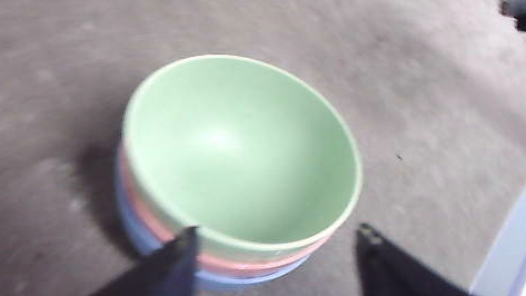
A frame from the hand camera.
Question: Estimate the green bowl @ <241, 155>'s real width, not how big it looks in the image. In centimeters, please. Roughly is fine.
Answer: About 15cm.

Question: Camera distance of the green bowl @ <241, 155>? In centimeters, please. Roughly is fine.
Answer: It's about 40cm away.

